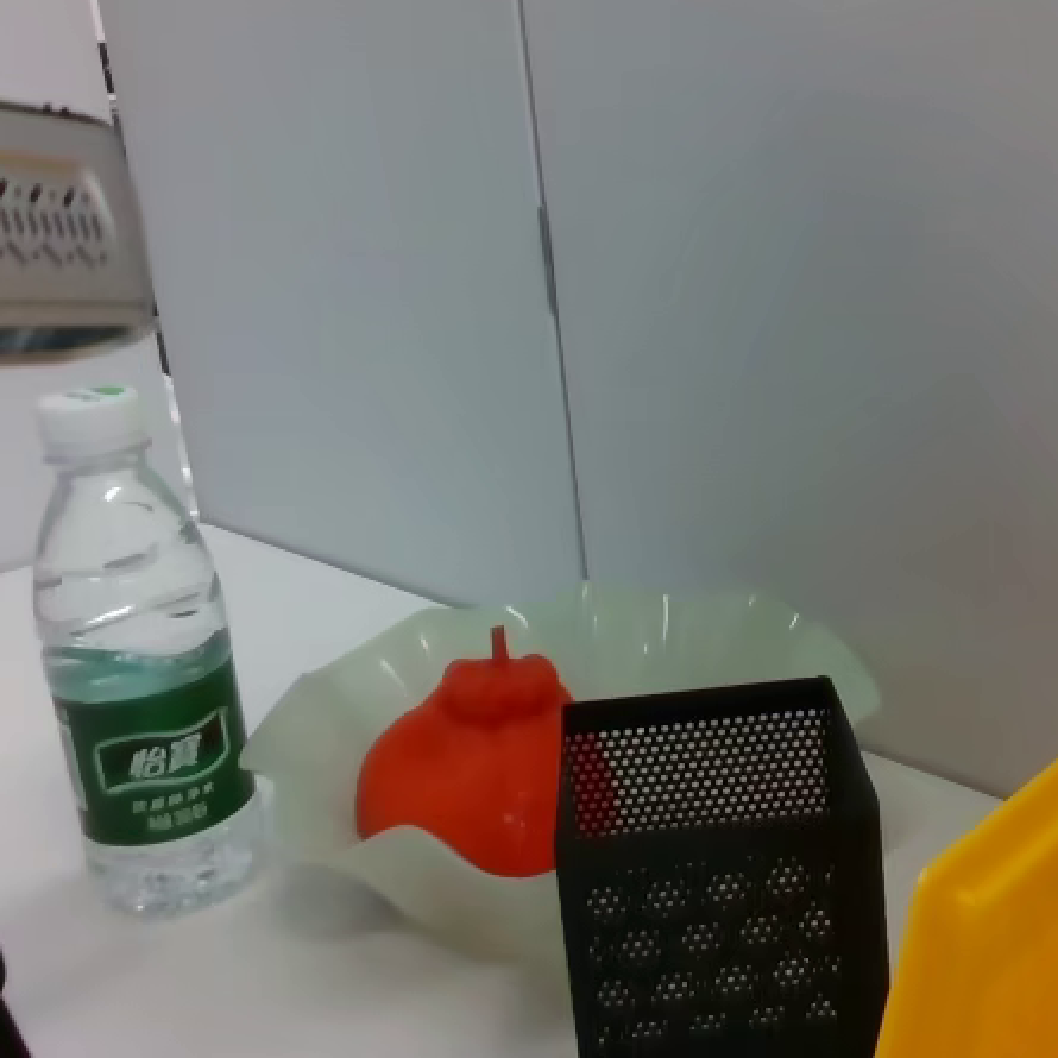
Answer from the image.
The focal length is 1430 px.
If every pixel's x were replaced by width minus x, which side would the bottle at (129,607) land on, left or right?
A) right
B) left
A) right
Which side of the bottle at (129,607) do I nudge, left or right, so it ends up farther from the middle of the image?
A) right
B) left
A) right
